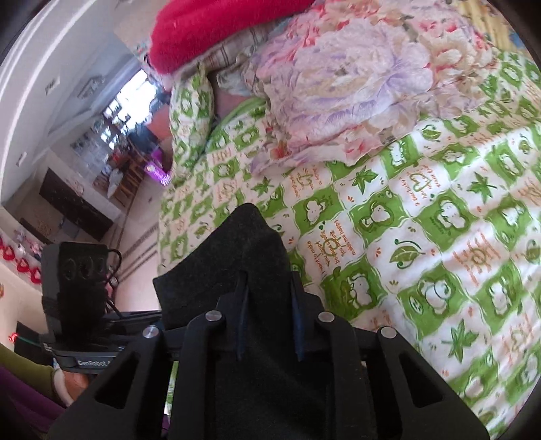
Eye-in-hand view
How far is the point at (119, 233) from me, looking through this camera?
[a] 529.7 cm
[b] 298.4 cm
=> b
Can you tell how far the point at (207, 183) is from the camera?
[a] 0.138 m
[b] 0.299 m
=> b
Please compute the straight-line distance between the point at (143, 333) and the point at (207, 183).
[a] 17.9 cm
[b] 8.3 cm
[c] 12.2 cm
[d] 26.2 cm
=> d
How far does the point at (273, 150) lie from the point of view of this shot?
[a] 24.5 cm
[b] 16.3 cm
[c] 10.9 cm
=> a
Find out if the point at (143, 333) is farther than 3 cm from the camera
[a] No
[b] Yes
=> b
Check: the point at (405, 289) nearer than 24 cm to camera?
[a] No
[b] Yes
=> b
